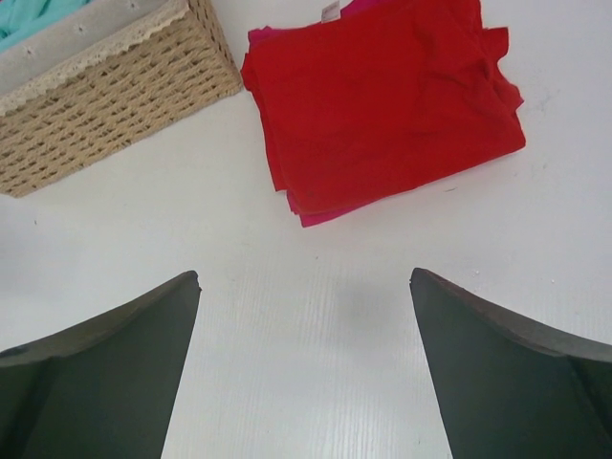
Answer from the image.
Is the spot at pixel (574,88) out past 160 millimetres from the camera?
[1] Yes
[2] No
[1]
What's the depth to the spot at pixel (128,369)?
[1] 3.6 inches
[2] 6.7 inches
[1]
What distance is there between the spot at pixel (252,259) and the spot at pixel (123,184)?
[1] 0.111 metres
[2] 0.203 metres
[2]
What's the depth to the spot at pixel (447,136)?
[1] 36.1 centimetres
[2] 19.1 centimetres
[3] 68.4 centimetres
[1]
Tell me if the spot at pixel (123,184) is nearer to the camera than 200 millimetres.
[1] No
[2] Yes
[1]
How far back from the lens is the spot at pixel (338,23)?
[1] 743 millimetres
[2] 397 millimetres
[2]
